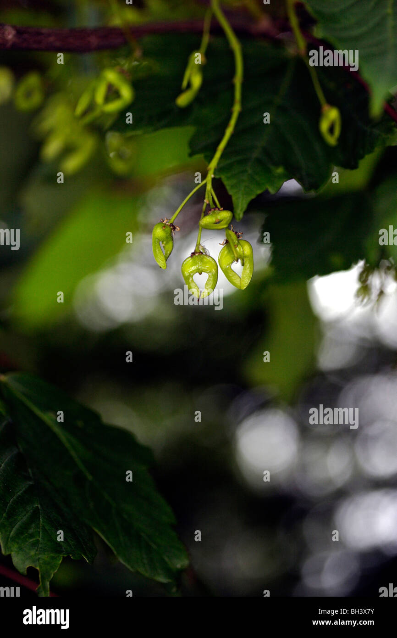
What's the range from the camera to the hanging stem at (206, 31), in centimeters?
Roughly 30.7 cm from the viewpoint.

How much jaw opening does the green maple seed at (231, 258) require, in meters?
It measures about 0.012 m.

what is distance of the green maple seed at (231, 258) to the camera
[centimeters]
About 25.5 cm from the camera.

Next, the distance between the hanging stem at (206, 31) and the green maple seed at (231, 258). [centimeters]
Roughly 11.2 cm.

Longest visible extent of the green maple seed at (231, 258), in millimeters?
About 20 mm.

